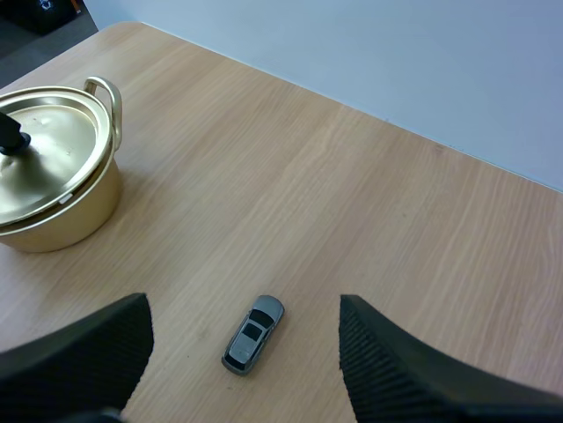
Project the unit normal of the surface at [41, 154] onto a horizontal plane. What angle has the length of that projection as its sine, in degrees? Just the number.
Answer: 9
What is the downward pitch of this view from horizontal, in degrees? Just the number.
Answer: 57
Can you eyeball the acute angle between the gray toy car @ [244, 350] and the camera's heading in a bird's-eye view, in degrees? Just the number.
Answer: 31
